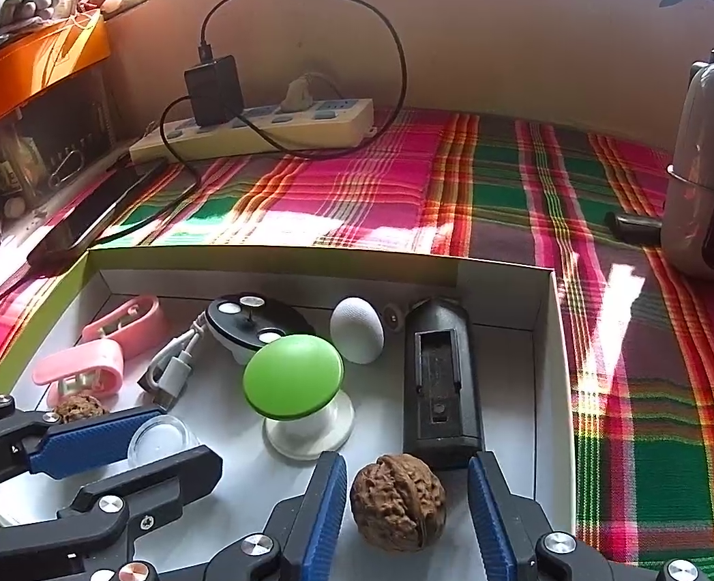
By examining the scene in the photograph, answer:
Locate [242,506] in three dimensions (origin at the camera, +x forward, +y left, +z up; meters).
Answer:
(0.128, 0.042, -0.073)

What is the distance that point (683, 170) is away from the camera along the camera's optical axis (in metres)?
0.171

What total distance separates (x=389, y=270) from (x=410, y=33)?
336 millimetres

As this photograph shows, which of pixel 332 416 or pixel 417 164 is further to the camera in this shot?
pixel 417 164

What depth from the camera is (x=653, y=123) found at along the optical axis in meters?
0.342

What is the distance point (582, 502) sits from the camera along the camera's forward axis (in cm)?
11.4

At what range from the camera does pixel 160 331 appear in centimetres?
18.9

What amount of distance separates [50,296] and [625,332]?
0.291 m

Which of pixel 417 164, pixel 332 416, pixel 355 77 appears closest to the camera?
pixel 332 416

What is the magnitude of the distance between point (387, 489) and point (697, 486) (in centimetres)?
12.2

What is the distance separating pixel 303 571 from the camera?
0.215 ft

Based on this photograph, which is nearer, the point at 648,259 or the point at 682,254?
the point at 682,254

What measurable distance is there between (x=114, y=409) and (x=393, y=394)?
0.127 meters

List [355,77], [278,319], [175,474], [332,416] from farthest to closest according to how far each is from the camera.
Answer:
[355,77] > [278,319] > [332,416] > [175,474]

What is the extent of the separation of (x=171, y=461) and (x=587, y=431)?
14.7cm

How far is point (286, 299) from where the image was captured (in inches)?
7.60

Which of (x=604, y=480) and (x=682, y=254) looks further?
(x=682, y=254)

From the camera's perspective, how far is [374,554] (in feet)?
0.365

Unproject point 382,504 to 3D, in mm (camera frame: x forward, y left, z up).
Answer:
(102, -6, -57)

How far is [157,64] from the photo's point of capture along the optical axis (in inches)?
18.07

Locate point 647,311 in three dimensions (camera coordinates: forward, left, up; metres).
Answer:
(0.177, -0.147, -0.005)

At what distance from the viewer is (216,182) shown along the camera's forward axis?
33.1 cm

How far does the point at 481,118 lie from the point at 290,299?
31.5cm
